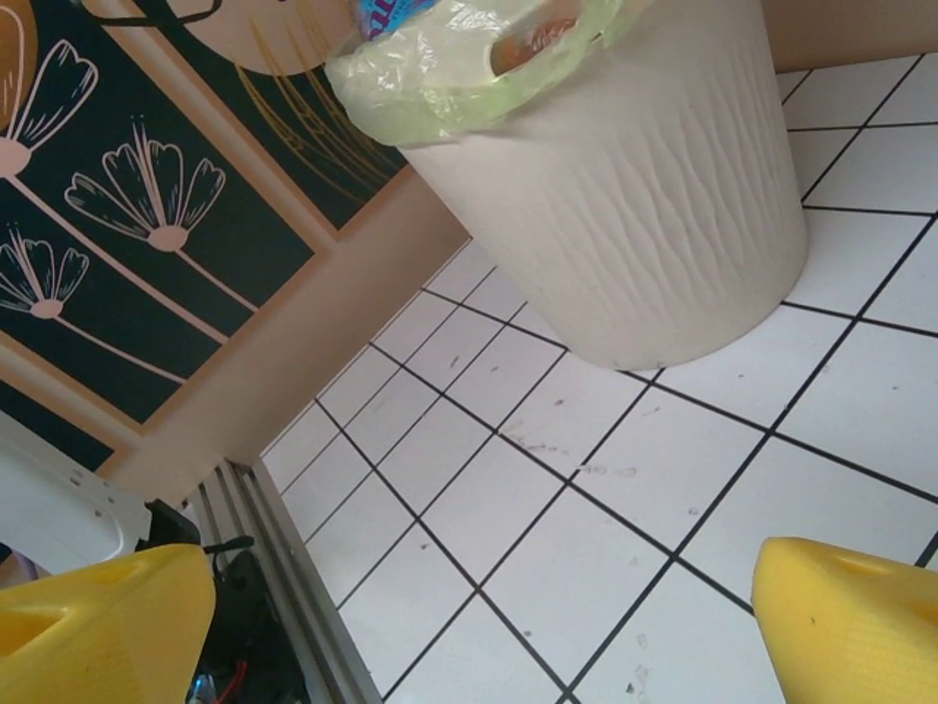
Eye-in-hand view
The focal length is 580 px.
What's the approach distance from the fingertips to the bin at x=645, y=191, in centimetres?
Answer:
27.1 cm
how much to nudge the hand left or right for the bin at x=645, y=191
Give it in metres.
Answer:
0.098 m right
